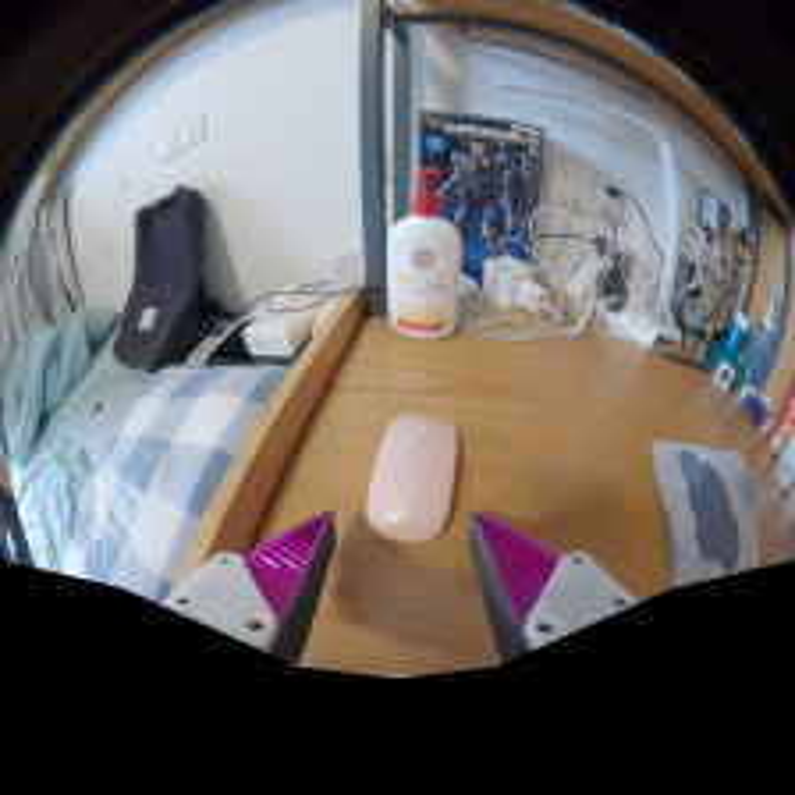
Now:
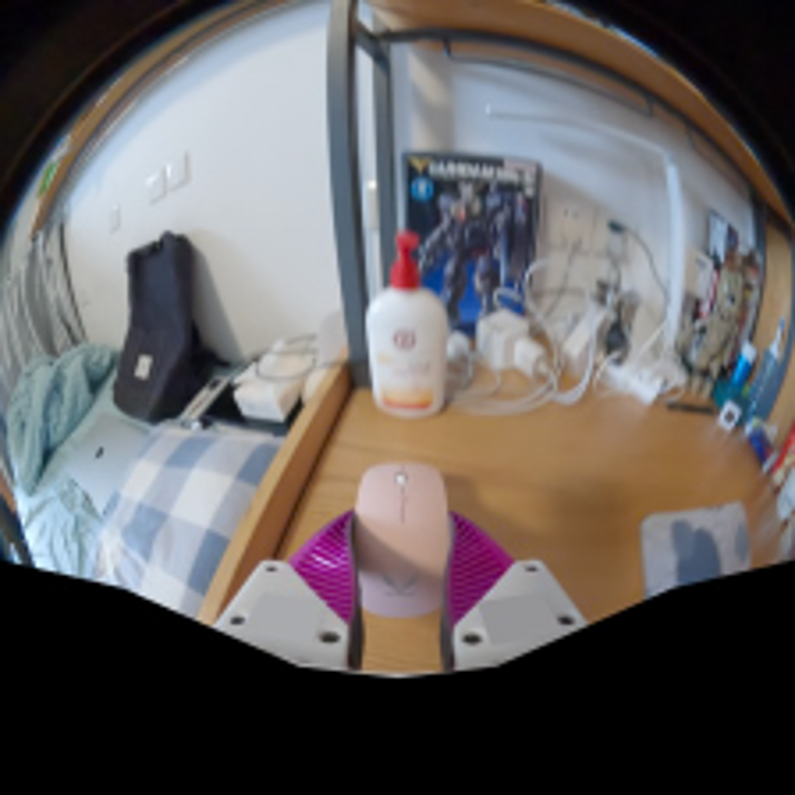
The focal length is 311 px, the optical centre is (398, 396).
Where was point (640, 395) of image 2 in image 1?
[638, 339]
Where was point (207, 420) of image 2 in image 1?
[212, 362]
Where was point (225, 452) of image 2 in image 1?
[235, 379]
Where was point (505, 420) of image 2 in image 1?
[513, 346]
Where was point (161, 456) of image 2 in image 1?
[166, 391]
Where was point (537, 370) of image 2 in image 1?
[542, 307]
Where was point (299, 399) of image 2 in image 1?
[310, 333]
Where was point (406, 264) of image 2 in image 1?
[427, 193]
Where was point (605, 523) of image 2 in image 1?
[615, 439]
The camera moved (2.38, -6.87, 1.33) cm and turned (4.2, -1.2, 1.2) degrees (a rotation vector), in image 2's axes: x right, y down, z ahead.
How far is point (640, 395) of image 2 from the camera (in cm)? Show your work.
In image 1: (638, 339)
Lens distortion: too large to triangulate
Depth by eye: about 37.0 cm
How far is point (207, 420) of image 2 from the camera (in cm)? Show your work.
In image 1: (212, 362)
Lens distortion: too large to triangulate
Depth by eye: about 56.5 cm
